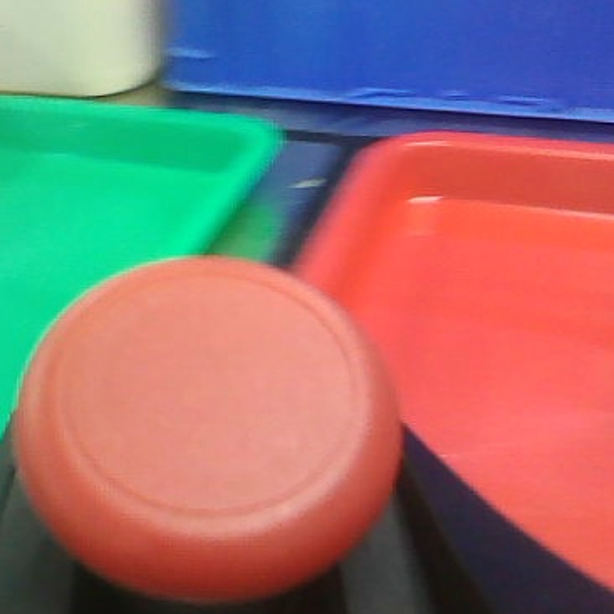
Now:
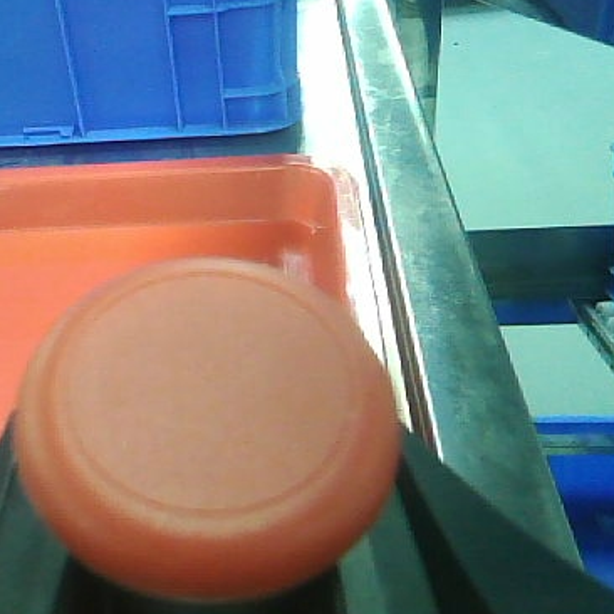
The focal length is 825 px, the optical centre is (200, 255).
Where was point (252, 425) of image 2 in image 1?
moved
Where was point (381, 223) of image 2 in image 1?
out of view
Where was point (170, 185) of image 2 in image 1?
out of view
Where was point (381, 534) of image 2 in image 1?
on the gripper
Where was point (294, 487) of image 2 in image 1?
moved
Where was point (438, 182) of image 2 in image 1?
out of view
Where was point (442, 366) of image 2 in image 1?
out of view
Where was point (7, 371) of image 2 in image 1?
[541, 352]
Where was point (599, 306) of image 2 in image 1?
out of view
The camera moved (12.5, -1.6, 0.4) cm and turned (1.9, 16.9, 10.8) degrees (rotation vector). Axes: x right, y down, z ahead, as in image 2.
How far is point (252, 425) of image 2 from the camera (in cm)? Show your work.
Same point in image 1: it moved, so can't triangulate
Estimated depth ~ 7.6 cm
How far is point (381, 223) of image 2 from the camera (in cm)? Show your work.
Same point in image 1: out of view, so can't triangulate
Estimated depth ~ 40.4 cm
